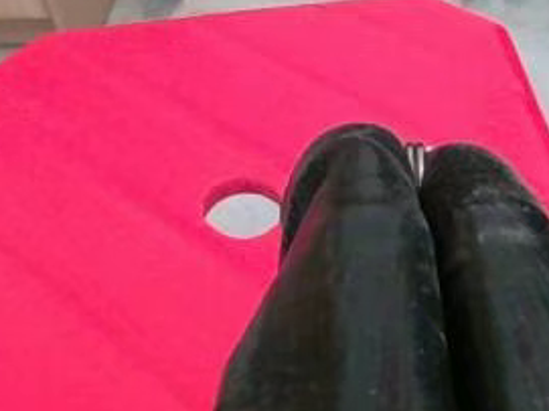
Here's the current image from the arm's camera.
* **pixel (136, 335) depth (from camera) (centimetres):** 28.4
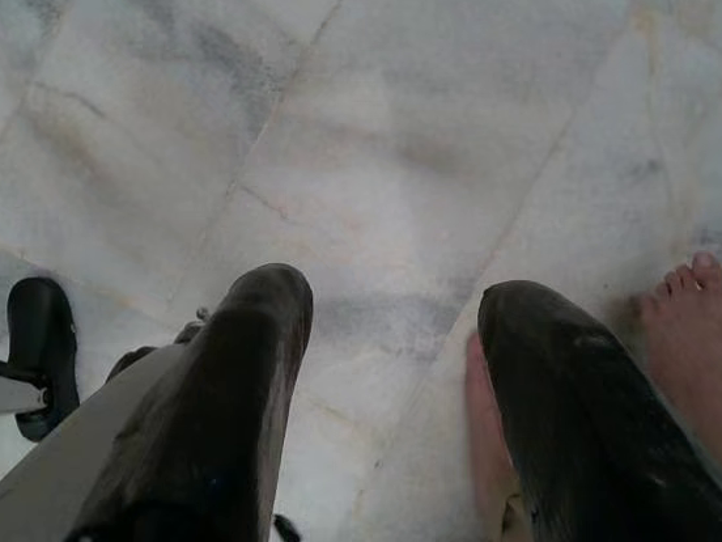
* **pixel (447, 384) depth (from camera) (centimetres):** 66.2
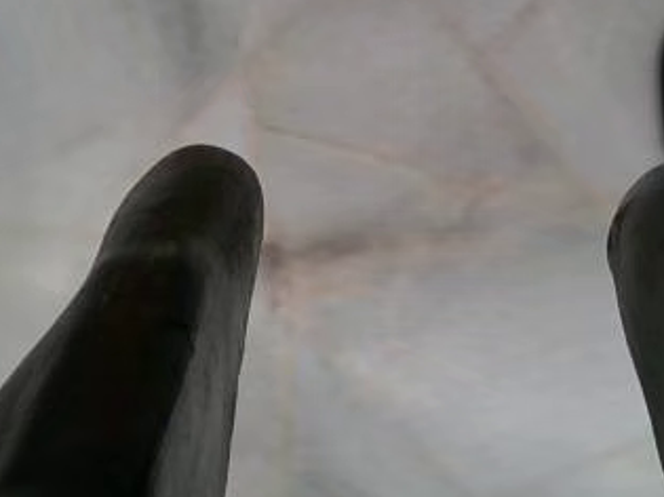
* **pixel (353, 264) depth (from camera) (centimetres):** 66.6
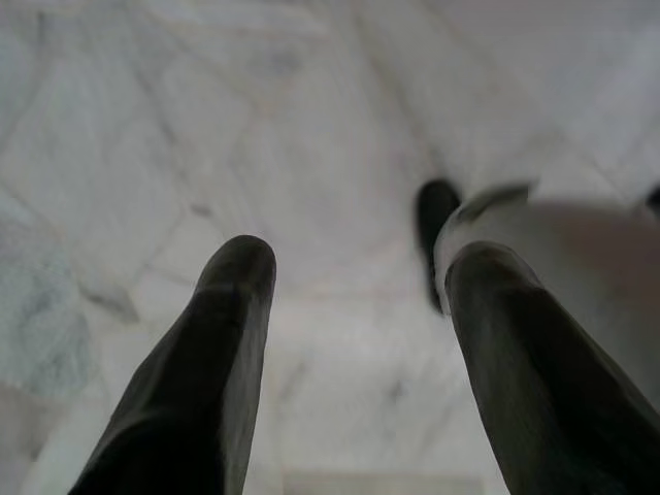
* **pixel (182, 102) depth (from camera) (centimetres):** 67.0
